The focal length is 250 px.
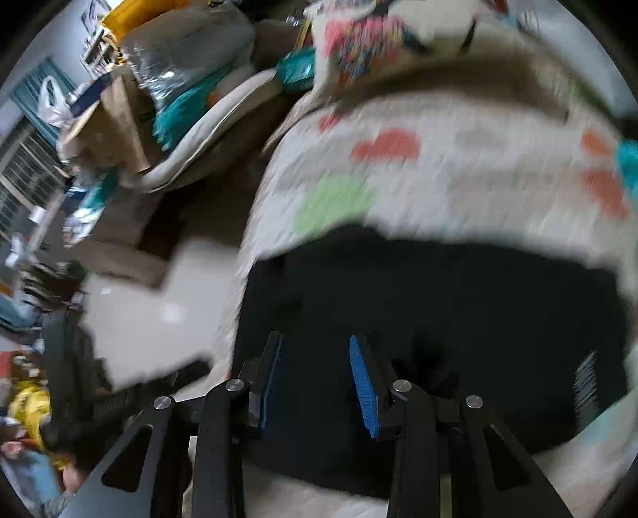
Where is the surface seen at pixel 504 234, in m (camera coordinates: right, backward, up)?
(0.181, -0.182, 0.039)

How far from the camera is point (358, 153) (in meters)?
0.29

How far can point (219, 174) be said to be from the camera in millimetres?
1206

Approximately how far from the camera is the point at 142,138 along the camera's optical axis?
19.39 inches

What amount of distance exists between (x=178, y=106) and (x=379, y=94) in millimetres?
456

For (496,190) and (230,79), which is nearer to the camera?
(496,190)

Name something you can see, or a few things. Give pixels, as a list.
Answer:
- pants (459, 319)

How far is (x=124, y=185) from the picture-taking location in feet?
2.27

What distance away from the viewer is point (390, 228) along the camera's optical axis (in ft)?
0.77

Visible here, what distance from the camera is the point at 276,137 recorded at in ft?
1.37

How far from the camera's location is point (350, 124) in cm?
32.2

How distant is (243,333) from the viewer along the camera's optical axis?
8.27 inches

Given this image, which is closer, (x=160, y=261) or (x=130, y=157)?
(x=130, y=157)

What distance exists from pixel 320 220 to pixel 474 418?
0.24 meters

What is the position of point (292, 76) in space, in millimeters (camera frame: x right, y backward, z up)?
(-48, -371, 396)

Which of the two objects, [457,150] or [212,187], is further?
[212,187]

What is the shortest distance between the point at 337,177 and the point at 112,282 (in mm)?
1696

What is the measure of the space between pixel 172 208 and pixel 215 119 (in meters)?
0.79
